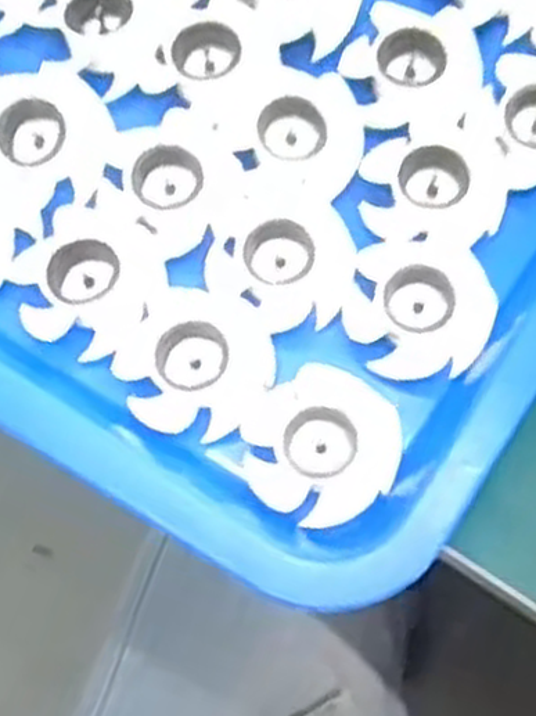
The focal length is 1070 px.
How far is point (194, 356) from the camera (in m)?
0.31
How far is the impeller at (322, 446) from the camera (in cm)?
31.3
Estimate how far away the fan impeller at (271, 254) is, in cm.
33.0
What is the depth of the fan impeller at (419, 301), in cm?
32.4
